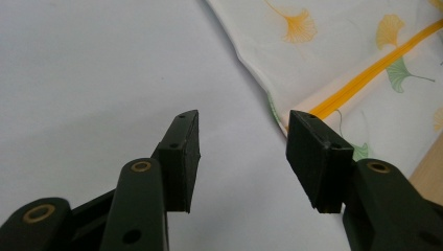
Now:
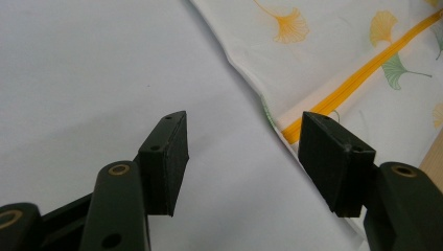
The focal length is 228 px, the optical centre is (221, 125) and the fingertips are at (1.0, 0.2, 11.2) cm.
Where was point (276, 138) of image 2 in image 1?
[280, 134]
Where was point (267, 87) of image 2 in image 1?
[274, 85]
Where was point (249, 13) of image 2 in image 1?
[260, 12]
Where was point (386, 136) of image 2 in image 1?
[386, 137]
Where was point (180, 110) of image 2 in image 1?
[192, 109]
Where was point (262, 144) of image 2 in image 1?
[267, 139]
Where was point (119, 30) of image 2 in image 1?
[135, 25]
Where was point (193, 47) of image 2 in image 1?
[205, 43]
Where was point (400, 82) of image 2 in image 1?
[403, 85]
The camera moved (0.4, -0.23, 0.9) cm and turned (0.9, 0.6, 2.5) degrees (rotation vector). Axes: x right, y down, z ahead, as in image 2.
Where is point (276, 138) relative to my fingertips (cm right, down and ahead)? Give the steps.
Same point in image 1: (280, 134)
Lens distortion: small
Without the rotation = (280, 134) rotated by (-0.9, -0.6, -2.5) degrees = (278, 135)
Disparity in y = 135 - 138 = -3 px, too small to triangulate
Estimated depth ≈ 16.9 cm
Right of the camera = (x - centre x) × depth / focal length = (276 - 221) × 16.9 / 228 = 4.1 cm
Down from the camera = (y - centre y) × depth / focal length = (138 - 125) × 16.9 / 228 = 1.0 cm
From the fingertips = (right, down, depth) - fingertips = (4.1, 1.0, 16.9) - (1.0, 0.2, 11.2) = (3.1, 0.8, 5.7) cm
Between the fingers? no
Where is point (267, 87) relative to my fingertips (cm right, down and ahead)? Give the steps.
Same point in image 1: (274, 85)
Lens distortion: small
Without the rotation = (274, 85) rotated by (-0.9, -0.6, -2.5) degrees = (270, 87)
Disparity in x = 270 - 267 = 3 px, too small to triangulate
Estimated depth ≈ 17.8 cm
Right of the camera = (x - centre x) × depth / focal length = (267 - 221) × 17.8 / 228 = 3.6 cm
Down from the camera = (y - centre y) × depth / focal length = (87 - 125) × 17.8 / 228 = -3.0 cm
From the fingertips = (right, down, depth) - fingertips = (3.6, -3.0, 17.8) - (1.0, 0.2, 11.2) = (2.6, -3.2, 6.6) cm
Between the fingers? no
